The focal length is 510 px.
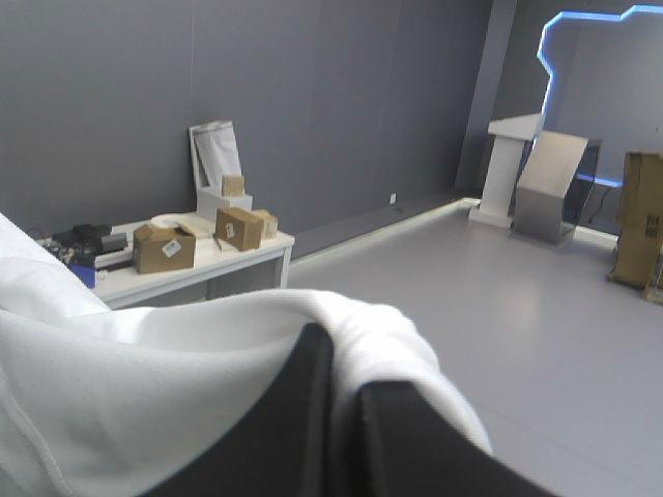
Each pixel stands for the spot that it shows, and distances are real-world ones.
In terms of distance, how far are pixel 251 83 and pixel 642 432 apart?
108.20 inches

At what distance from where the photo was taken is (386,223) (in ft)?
15.995

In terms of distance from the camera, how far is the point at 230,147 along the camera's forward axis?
2.842m

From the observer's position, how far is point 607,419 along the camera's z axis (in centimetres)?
254.4

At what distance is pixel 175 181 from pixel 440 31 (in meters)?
3.387

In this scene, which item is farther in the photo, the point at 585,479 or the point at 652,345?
the point at 652,345

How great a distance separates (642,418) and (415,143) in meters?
3.218

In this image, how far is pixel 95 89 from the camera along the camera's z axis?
2218mm

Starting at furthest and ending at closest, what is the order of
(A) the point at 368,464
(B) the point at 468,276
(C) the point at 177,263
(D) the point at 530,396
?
1. (B) the point at 468,276
2. (D) the point at 530,396
3. (C) the point at 177,263
4. (A) the point at 368,464

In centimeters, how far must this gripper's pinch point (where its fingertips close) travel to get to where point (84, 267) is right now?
184.4

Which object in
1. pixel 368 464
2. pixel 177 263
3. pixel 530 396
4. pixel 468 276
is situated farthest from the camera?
pixel 468 276

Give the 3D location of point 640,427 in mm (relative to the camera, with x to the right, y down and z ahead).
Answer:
(1519, 995, 2526)

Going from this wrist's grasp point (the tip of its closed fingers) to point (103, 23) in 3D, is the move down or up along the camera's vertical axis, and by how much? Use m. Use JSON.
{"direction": "up", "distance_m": 0.881}

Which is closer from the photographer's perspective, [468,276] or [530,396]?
[530,396]

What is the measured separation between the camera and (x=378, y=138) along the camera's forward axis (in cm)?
455.7

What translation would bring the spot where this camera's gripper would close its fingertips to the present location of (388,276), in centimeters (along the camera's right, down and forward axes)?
(44.1, 36.8, 374.4)

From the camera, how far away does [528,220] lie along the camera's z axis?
17.751ft

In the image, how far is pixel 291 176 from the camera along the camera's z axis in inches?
143.70

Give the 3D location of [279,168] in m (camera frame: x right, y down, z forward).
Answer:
(-0.352, -0.384, 3.502)

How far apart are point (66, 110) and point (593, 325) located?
3.445 m

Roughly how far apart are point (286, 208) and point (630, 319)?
2.627m

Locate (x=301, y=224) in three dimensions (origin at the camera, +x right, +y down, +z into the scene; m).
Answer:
(-0.224, 0.000, 4.000)

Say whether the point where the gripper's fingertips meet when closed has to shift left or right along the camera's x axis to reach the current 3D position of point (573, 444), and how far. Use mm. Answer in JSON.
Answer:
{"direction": "right", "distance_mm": 1093}

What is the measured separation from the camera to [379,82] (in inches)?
168.35

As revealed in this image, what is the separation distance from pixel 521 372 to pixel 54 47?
275.3 centimetres

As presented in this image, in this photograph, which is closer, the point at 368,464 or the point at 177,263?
the point at 368,464

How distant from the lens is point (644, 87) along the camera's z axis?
516.7 centimetres
